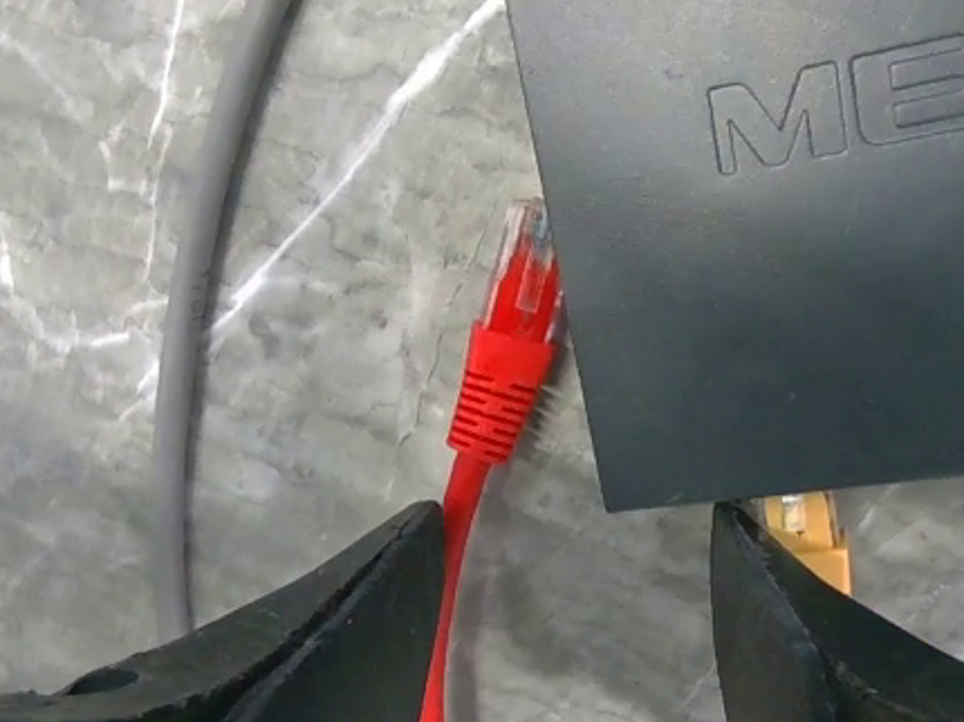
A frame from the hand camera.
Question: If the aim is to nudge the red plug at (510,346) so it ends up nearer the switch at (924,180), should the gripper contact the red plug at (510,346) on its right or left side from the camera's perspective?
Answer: left

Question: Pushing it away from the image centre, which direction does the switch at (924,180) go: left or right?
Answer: right

